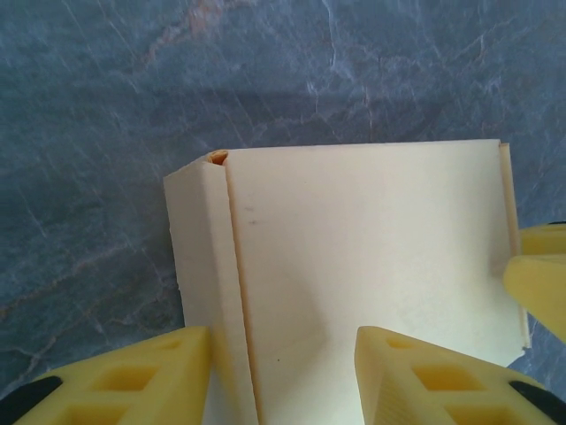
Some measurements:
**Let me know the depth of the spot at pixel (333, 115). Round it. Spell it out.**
sixteen centimetres

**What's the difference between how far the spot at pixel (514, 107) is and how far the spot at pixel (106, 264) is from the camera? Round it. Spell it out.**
fifteen centimetres

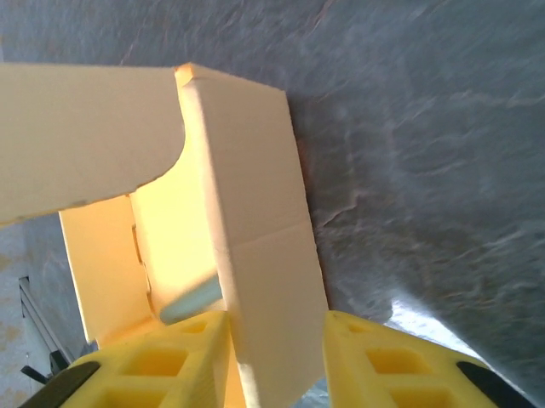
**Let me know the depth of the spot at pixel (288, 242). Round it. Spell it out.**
eleven centimetres

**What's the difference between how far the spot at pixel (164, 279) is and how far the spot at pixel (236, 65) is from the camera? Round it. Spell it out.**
six centimetres

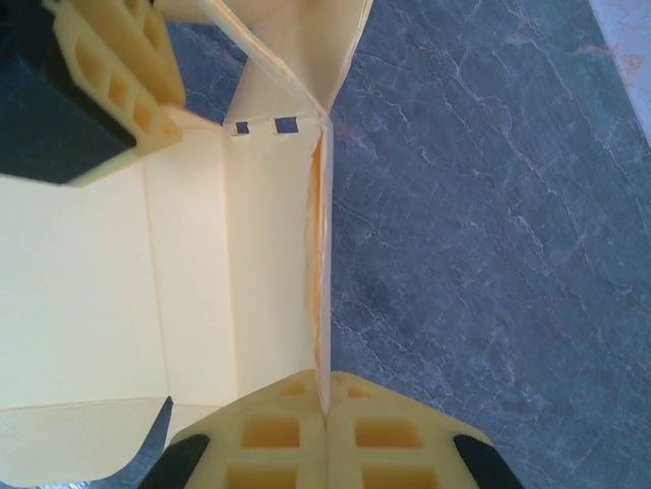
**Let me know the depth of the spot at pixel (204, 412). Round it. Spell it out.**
twenty-two centimetres

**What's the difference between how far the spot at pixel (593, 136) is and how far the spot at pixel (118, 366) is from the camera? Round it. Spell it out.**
twelve centimetres

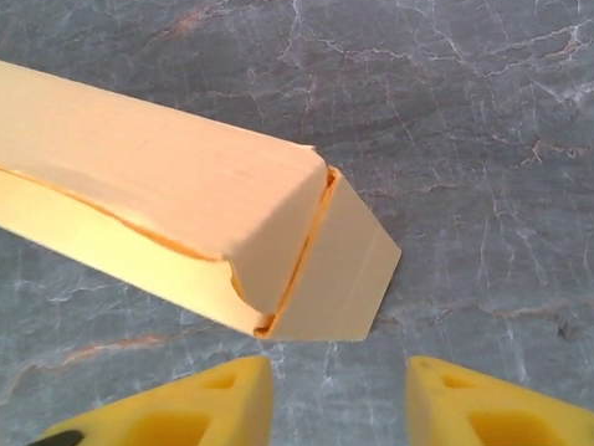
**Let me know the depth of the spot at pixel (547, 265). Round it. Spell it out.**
nineteen centimetres

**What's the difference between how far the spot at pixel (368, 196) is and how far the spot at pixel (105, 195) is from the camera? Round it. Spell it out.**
eleven centimetres

